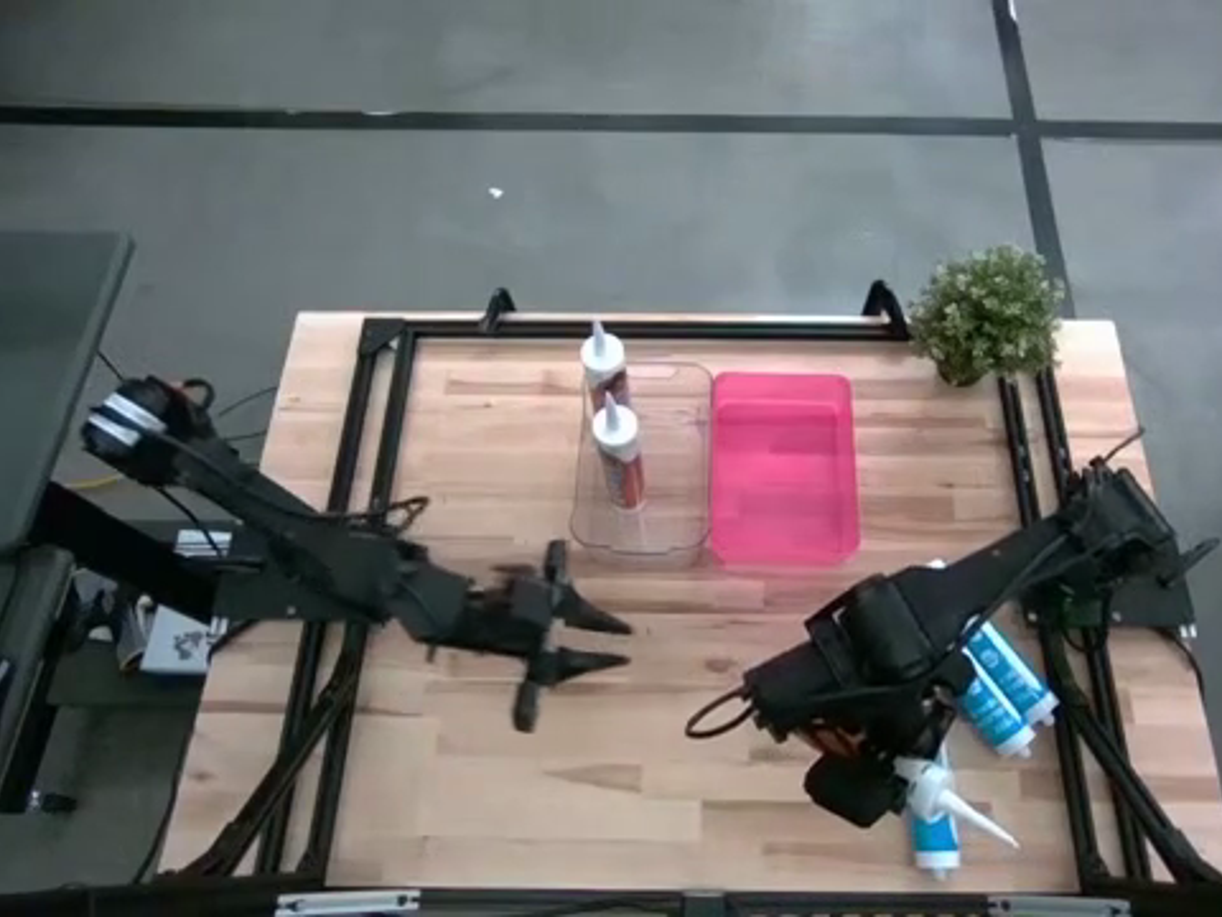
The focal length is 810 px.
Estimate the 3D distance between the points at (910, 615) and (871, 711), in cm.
13.1
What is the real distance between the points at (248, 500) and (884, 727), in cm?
57.3
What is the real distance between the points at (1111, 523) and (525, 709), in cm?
50.1
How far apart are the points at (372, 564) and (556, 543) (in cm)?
17.0
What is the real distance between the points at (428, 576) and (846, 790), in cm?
38.6
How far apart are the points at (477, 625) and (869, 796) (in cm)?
37.1
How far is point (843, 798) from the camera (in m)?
0.644
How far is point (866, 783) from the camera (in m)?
0.650
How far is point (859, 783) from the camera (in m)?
0.652
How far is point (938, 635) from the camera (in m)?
0.566
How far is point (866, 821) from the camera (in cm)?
63.5
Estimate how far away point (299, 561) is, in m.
0.878
